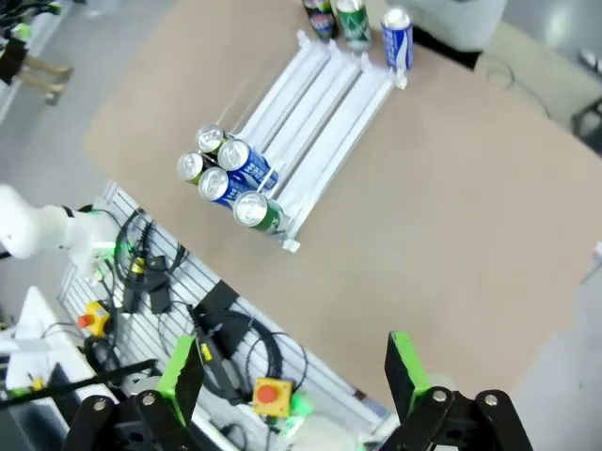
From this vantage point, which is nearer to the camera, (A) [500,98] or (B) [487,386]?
(B) [487,386]

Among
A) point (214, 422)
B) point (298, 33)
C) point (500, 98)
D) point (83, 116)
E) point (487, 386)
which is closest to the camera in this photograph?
point (487, 386)

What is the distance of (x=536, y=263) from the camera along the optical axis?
48.3 centimetres

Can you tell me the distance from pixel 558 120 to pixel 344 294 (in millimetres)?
1499

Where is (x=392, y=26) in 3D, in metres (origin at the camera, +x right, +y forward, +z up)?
(0.147, 0.469, 0.336)

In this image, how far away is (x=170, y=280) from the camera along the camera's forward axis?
840 mm

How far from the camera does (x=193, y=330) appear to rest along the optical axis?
0.782 m

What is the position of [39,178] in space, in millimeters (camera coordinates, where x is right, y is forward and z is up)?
(-2203, 2253, 471)

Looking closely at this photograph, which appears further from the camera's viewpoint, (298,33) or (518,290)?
(298,33)

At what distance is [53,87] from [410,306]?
3.301 m

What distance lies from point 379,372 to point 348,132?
0.422 meters

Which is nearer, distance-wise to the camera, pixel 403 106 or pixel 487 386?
pixel 487 386

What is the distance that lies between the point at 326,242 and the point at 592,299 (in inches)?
55.58

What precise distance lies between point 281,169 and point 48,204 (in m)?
2.473

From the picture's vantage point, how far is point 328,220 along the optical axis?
59.3 centimetres

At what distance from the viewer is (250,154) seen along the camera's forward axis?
19.82 inches

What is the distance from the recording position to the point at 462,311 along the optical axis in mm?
511

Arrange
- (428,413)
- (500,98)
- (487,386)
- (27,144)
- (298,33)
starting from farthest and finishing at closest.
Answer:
(27,144) → (298,33) → (500,98) → (487,386) → (428,413)

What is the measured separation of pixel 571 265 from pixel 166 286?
0.899 metres

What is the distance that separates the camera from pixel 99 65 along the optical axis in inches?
87.13

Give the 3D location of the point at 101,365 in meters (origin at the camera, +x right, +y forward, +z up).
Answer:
(-0.594, 0.845, -0.389)

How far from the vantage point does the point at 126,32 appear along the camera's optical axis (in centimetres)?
217.7

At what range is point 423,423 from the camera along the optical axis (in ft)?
0.268
